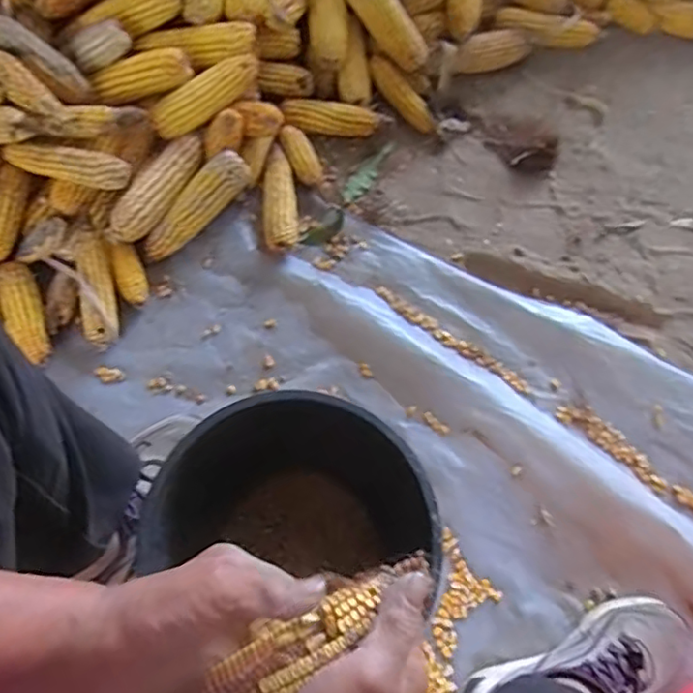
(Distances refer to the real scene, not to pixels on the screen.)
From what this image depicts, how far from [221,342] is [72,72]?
1.104ft

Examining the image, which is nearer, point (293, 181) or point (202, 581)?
point (202, 581)

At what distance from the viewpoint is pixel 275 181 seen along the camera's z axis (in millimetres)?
757

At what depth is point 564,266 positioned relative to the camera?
749mm

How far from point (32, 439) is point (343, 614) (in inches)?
8.29

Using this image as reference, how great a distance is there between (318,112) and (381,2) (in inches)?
5.77

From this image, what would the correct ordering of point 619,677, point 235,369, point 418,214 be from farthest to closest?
point 418,214, point 235,369, point 619,677

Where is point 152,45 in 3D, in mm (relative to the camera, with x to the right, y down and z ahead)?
(-226, -351, 707)

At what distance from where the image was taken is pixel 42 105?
0.624 m

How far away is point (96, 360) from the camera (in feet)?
2.275

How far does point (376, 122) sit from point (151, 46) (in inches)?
11.14

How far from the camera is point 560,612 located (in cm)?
62.9

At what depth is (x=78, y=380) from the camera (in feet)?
2.228

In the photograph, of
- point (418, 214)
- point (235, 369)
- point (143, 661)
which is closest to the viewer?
point (143, 661)

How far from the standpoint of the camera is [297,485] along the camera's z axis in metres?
0.652

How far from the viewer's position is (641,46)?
0.803 metres

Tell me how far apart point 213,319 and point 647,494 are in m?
0.515

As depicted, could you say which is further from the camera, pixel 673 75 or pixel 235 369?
pixel 673 75

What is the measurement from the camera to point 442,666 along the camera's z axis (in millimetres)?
618

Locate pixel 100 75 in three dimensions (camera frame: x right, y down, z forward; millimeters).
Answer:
(-279, -306, 688)

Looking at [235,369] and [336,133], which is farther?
[336,133]

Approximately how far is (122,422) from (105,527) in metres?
0.168

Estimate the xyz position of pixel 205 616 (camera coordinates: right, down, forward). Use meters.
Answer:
(-0.068, 0.130, 0.293)
